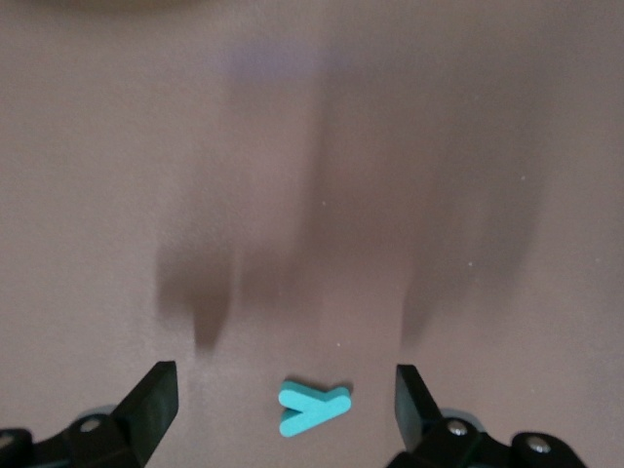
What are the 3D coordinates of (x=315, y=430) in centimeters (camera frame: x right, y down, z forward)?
(0.1, 9.3, 17.9)

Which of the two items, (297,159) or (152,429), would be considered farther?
(297,159)

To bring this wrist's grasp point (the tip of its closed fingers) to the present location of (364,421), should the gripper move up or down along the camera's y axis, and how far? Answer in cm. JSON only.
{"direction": "down", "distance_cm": 2.9}

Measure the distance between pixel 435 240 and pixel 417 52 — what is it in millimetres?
79

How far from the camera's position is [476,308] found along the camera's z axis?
172 millimetres

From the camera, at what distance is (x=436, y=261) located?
16.8cm

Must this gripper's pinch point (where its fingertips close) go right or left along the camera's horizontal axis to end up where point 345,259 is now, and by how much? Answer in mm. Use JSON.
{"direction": "right", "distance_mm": 25}

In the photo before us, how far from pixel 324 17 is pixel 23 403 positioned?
21.3 cm

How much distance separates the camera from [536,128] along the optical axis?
6.30 inches

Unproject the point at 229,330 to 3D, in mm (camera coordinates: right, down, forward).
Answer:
(-38, 42, 168)

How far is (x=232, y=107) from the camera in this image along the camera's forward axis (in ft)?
0.503

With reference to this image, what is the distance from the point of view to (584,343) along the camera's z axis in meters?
0.177

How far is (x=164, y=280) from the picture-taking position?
0.163 meters

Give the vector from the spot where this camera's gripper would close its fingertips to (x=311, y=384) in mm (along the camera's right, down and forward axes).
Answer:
(9, 9, 11)

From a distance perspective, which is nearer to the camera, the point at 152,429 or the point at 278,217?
the point at 152,429

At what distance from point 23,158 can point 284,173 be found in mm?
107

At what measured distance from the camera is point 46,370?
16.8 centimetres

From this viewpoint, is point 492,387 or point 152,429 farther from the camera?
point 492,387

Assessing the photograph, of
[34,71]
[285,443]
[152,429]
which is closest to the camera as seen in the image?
[152,429]

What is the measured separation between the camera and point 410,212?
16.4 cm

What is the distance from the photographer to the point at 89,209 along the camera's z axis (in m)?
0.157

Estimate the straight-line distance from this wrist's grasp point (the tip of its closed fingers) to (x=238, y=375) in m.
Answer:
0.026

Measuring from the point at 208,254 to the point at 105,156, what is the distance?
0.058 meters

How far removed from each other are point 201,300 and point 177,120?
7.7 cm

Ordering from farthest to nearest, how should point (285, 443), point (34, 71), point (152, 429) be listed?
point (285, 443) → point (34, 71) → point (152, 429)

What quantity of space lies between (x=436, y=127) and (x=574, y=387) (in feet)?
0.468

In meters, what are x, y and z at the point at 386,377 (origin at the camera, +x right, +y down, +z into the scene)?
(0.034, 0.066, 0.176)
